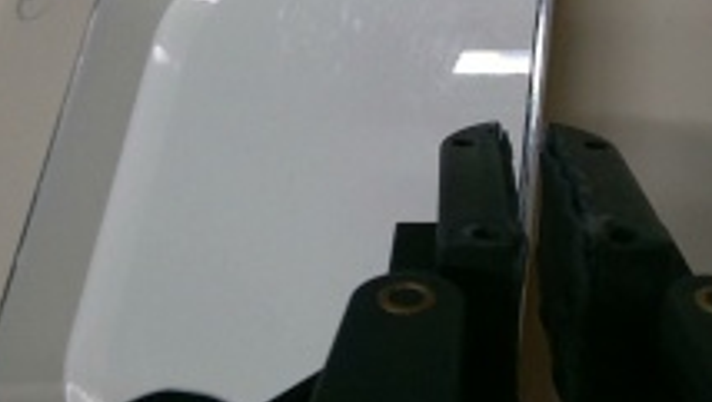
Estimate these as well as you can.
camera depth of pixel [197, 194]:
20.3 centimetres
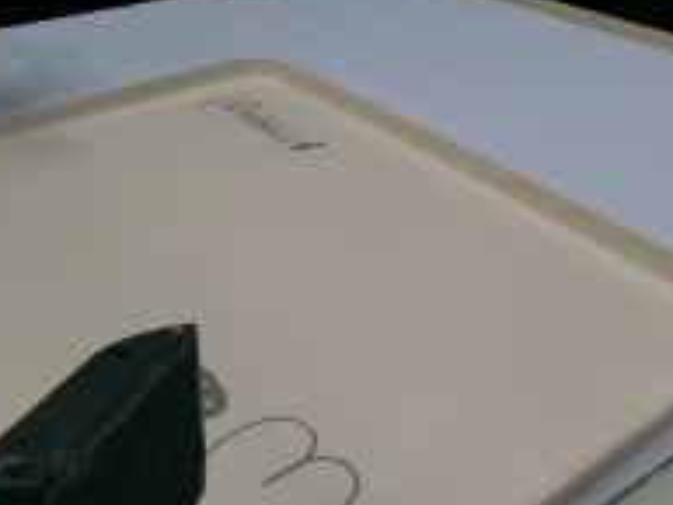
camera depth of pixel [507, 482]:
21.5 centimetres
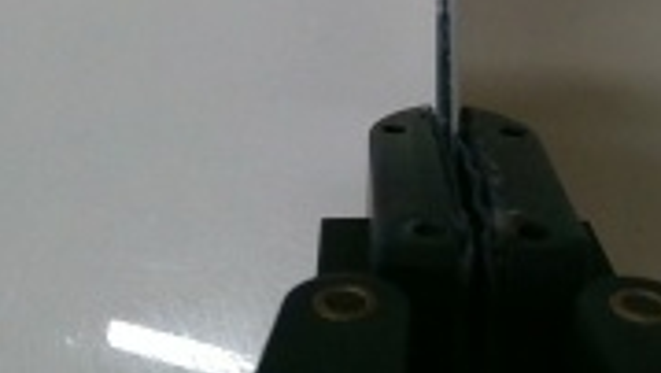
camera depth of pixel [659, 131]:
14.6 centimetres
